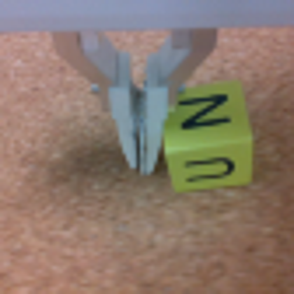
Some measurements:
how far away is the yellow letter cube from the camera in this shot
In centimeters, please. around 14.7 cm
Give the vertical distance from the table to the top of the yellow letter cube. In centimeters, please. around 3.8 cm
